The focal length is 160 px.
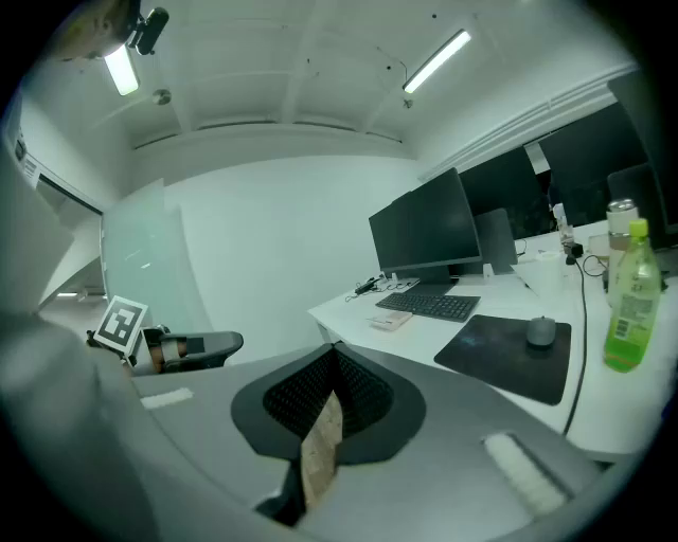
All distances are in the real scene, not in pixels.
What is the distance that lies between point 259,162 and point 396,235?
190.8 centimetres

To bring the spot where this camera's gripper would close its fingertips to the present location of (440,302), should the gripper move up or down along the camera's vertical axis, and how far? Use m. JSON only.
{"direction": "down", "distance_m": 0.061}

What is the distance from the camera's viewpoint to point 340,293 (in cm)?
177.6

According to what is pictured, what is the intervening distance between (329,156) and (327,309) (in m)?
2.102

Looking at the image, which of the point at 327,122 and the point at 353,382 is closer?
the point at 353,382

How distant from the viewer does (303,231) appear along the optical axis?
1711mm

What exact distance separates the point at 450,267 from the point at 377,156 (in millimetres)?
2521

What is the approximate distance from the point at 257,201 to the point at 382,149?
7.964ft

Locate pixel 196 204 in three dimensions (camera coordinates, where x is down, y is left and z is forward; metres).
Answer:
(-0.685, 1.530, 1.317)

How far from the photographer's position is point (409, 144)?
8.686ft

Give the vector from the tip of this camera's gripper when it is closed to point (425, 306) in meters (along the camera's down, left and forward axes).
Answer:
(0.077, -0.303, 0.394)

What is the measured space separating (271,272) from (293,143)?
1800 mm

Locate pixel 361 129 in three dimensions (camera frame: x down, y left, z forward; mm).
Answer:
(-2534, -418, 2365)

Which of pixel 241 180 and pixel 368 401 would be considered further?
pixel 241 180

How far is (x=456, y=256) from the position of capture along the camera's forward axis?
470 mm

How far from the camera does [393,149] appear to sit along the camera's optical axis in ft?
8.617

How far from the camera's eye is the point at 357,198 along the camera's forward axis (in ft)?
6.594

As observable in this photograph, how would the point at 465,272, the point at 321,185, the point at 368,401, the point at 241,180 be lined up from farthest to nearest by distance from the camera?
the point at 321,185 > the point at 241,180 > the point at 465,272 > the point at 368,401

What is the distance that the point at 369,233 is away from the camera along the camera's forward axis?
1.994 metres

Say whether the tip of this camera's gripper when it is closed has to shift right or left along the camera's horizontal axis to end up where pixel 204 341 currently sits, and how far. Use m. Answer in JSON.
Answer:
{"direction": "left", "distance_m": 0.158}

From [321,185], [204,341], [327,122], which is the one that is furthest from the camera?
[327,122]

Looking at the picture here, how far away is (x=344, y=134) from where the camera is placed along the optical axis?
221.8cm

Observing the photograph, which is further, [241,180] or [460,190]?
[241,180]

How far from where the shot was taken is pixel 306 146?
191.3cm

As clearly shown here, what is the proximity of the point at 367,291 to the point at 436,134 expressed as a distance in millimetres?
3160

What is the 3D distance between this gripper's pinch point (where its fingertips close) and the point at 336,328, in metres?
0.557

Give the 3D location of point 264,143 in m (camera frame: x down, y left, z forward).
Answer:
(-1.653, 0.983, 1.683)
